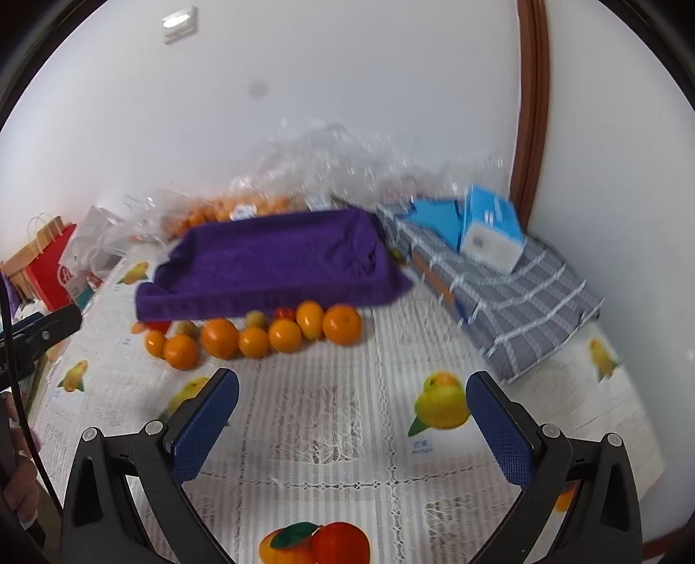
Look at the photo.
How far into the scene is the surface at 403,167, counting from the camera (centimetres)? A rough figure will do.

51 centimetres

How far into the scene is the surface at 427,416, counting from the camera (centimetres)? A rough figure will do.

21 centimetres

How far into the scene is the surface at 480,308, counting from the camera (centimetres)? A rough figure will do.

25 centimetres

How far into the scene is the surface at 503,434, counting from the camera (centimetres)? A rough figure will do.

7 centimetres

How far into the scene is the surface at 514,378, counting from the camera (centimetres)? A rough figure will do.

22 centimetres

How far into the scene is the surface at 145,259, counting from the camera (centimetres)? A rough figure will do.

43 centimetres

